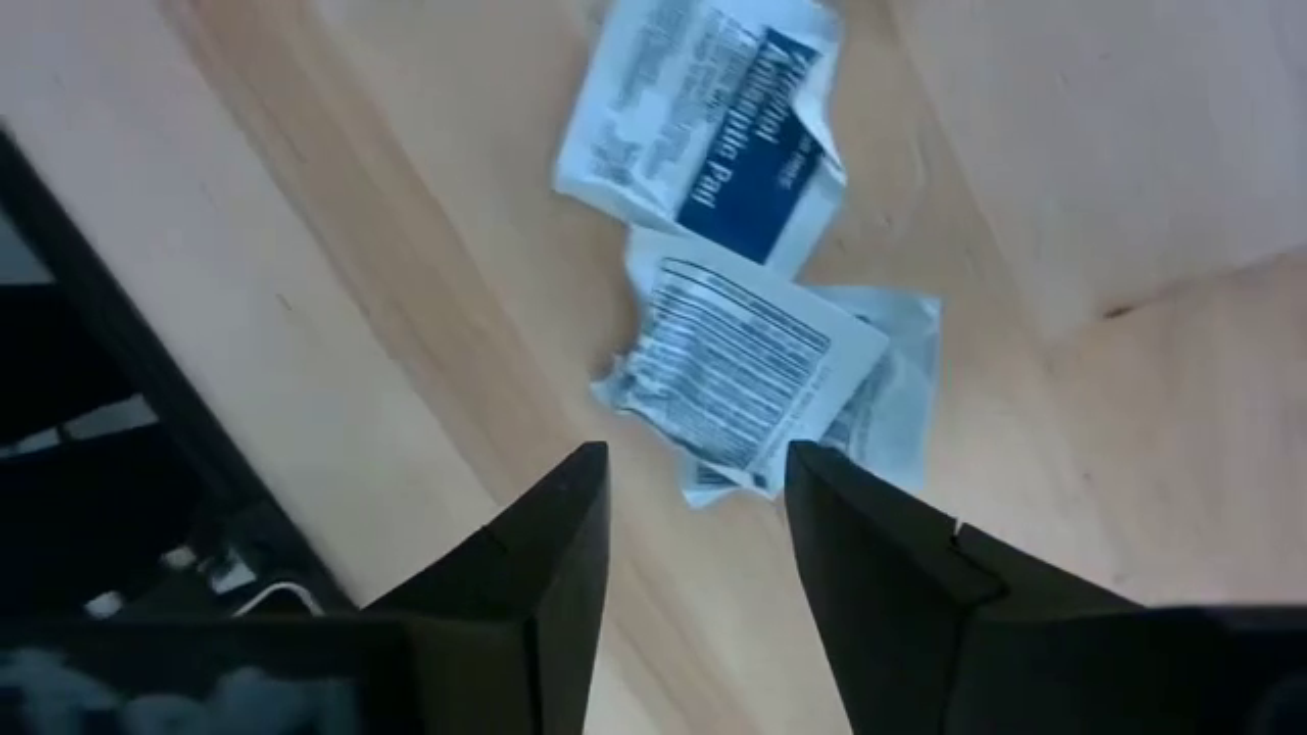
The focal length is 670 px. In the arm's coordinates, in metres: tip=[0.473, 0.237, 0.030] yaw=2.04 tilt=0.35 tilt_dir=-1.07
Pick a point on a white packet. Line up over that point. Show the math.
White packet: at (697, 154)
Spot straight below the gripper: (740, 428)
Offset right in the image ≈ -0.012 m
Offset up in the image ≈ 0.050 m
Image right, in the arm's axes = (cos(yaw), sin(yaw)) = (cos(2.04), sin(2.04)) = (-0.452, 0.892)
Image up, in the arm's axes = (-sin(yaw), cos(yaw)) = (-0.892, -0.452)
Move = offset right · image right + offset up · image up = -0.012 · (-0.452, 0.892) + 0.050 · (-0.892, -0.452) = (-0.039, -0.033) m
Goal = tip + move = (0.473, 0.237) + (-0.039, -0.033) = (0.434, 0.204) m
Length of the move = √((-0.039)² + (-0.033)²) = 0.051 m
Already lined up (within 0.02 m)? 0.051 ≥ 0.02, so no
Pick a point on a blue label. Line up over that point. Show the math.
Blue label: at (764, 154)
Spot straight below the gripper: (740, 428)
Offset right in the image ≈ 0.001 m
Offset up in the image ≈ 0.050 m
Image right, in the arm's axes = (cos(yaw), sin(yaw)) = (cos(2.04), sin(2.04)) = (-0.452, 0.892)
Image up, in the arm's axes = (-sin(yaw), cos(yaw)) = (-0.892, -0.452)
Move = offset right · image right + offset up · image up = 0.001 · (-0.452, 0.892) + 0.050 · (-0.892, -0.452) = (-0.045, -0.022) m
Goal = tip + move = (0.473, 0.237) + (-0.045, -0.022) = (0.428, 0.215) m
Length of the move = √((-0.045)² + (-0.022)²) = 0.050 m
Already lined up (within 0.02 m)? 0.050 ≥ 0.02, so no
